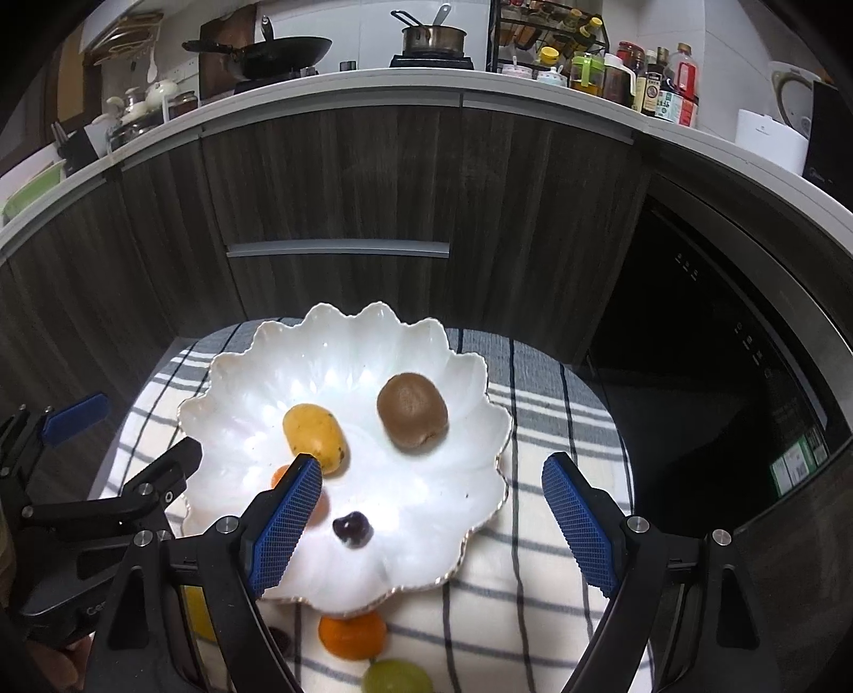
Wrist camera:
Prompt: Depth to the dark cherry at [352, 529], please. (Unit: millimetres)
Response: 216

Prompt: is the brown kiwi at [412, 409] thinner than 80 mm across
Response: yes

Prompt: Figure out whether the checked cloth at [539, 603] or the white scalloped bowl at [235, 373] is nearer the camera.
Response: checked cloth

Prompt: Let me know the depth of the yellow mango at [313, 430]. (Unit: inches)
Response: 10.2

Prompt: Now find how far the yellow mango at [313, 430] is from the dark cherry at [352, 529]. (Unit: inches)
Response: 3.5

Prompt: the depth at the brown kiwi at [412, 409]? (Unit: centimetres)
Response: 26.8

